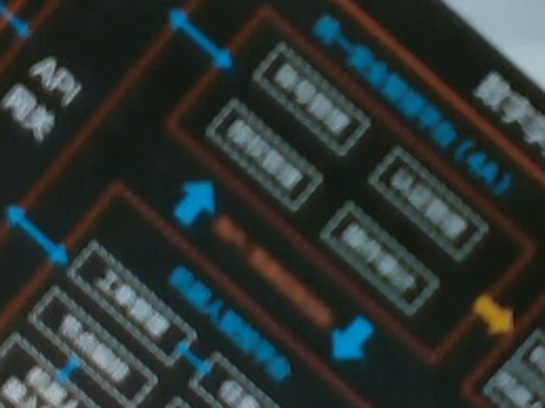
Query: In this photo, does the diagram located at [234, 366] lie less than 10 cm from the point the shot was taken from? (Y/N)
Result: N
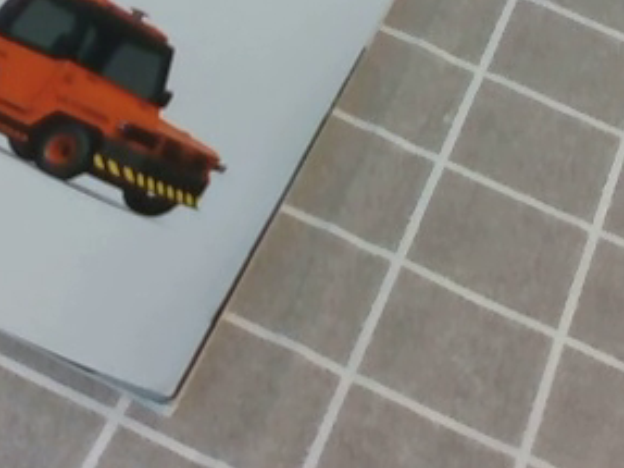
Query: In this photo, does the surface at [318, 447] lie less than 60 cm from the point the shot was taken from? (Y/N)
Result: Y
